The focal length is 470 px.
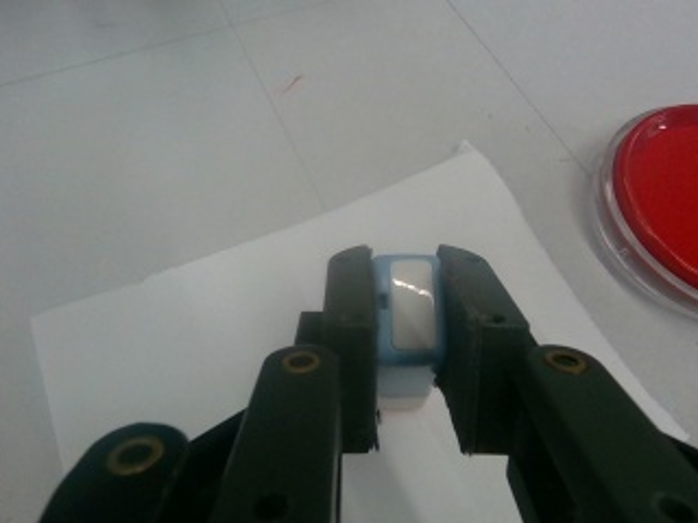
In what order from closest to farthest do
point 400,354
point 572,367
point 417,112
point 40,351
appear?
point 572,367, point 400,354, point 40,351, point 417,112

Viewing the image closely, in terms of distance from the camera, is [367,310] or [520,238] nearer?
[367,310]

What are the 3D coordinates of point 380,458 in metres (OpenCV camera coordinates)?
(0.008, 0.052, 0.125)

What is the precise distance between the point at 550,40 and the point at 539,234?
0.317 ft

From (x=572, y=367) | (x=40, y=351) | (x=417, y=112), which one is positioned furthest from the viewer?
(x=417, y=112)

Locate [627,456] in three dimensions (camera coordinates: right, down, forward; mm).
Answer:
(31, 22, 51)

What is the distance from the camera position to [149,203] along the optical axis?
6.15 inches

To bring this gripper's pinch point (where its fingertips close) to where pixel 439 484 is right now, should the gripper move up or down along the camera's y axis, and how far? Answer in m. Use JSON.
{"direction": "down", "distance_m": 0.050}

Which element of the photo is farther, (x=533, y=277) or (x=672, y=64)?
(x=672, y=64)

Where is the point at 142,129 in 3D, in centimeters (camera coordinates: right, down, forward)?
(-7.3, -4.7, 16.9)

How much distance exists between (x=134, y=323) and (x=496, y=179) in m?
0.125

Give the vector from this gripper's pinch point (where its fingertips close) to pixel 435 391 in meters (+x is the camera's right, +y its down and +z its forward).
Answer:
(0.013, 0.028, 0.020)

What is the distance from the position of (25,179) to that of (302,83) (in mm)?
101

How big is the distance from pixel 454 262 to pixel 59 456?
112 mm

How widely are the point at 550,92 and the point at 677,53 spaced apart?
6.4 cm

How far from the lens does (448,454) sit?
0.411 feet

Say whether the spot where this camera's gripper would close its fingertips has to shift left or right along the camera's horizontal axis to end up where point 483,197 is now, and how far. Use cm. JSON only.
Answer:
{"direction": "right", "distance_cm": 3.4}

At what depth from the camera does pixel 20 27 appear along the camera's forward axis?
0.188 m

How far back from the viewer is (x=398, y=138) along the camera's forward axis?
0.562 ft

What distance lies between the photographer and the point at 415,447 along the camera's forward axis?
12.6 centimetres

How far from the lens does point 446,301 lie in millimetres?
90

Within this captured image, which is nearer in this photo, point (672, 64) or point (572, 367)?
point (572, 367)

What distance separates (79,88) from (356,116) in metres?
0.103

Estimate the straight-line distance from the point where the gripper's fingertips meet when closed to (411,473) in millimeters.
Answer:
49

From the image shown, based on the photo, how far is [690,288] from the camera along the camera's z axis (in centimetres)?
13.6

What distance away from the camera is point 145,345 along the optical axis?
13.6 cm

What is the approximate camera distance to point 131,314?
0.140m
